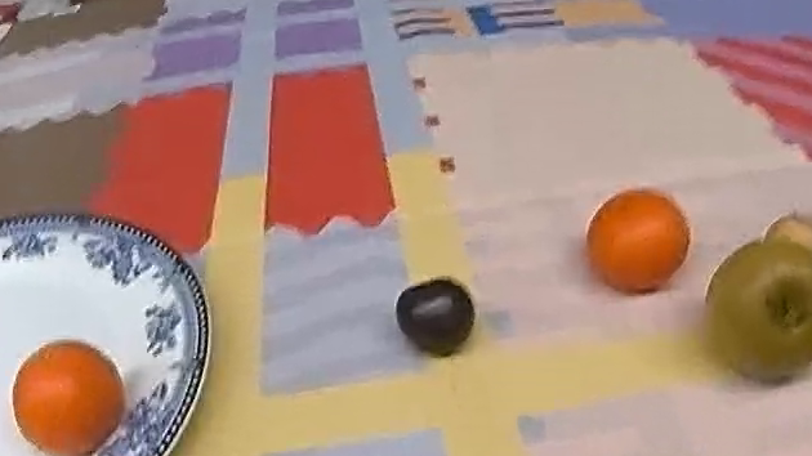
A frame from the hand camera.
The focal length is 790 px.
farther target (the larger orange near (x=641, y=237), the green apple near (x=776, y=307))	The larger orange
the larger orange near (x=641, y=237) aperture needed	4.2cm
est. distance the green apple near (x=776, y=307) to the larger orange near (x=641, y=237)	6.2cm
